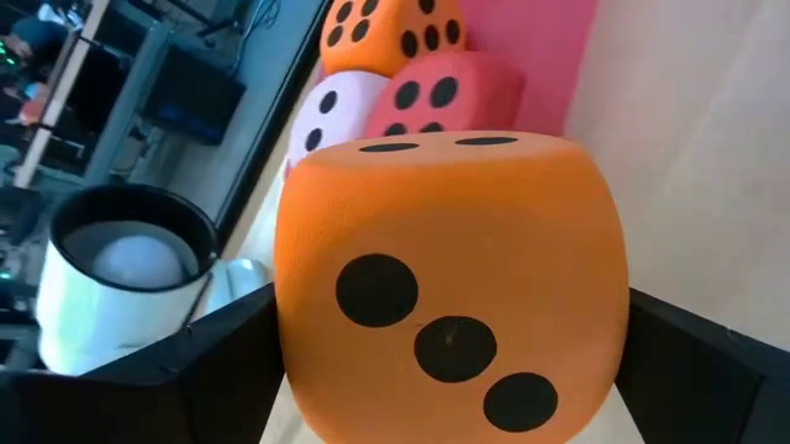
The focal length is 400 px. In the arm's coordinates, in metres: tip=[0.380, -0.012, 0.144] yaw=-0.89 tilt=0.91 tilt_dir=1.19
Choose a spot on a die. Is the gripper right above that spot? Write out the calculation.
Die: pixel (451, 283)
Going straight down, the gripper lands at: (435, 295)
Gap right in the picture: about 0.018 m
Gap up in the picture: about -0.006 m (as if seen from straight overhead; perspective puts the point's pixel above the landing spot)
Picture right, in the arm's axes = (cos(yaw), sin(yaw)) = (cos(-0.89), sin(-0.89)) = (0.629, -0.777)
Picture up, in the arm's axes = (-sin(yaw), cos(yaw)) = (0.777, 0.629)
Move = gap right * picture right + gap up * picture up = 0.018 * (0.629, -0.777) + (-0.006) * (0.777, 0.629) = (0.007, -0.018) m
Target = tip + move = (0.380, -0.012) + (0.007, -0.018) = (0.387, -0.030) m
Distance to move = sqrt(0.007^2 + (-0.018)^2) = 0.019 m
Lined up (within 0.02 m)? 0.019 < 0.02, so yes
